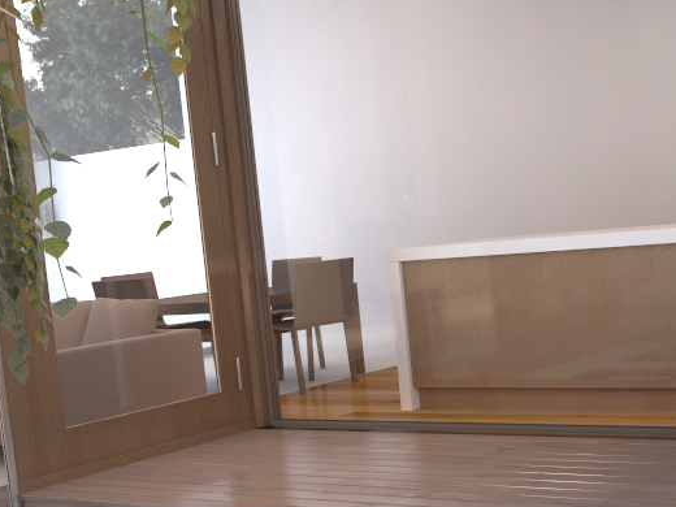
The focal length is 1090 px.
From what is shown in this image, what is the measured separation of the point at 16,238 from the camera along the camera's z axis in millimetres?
1877

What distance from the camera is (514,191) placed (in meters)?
4.25

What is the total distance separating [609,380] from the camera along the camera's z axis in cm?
401

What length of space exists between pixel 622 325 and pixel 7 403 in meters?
2.23

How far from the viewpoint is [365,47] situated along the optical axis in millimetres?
4717

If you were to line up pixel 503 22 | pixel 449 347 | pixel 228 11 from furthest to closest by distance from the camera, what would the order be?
1. pixel 228 11
2. pixel 449 347
3. pixel 503 22

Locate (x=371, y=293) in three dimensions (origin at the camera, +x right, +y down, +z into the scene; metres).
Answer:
(0.14, 0.17, 4.81)

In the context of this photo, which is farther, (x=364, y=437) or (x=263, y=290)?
(x=263, y=290)

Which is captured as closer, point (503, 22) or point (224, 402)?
point (503, 22)

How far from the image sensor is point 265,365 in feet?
17.3

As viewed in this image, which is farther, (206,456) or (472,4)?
(206,456)

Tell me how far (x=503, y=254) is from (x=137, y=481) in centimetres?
157

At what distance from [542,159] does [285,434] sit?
171 centimetres

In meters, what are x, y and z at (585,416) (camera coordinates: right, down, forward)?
(0.92, 0.62, 4.09)

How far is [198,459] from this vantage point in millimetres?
4702

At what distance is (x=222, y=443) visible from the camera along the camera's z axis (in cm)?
498

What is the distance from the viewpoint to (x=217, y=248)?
5.18 meters

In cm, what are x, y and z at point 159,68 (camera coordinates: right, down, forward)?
(-71, -76, 504)

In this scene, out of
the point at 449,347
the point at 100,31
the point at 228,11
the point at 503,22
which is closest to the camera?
the point at 503,22

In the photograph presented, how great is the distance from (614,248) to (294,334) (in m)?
1.71

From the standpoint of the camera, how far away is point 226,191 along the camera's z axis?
17.2 feet

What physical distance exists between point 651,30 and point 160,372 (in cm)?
248

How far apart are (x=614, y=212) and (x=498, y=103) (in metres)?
0.66
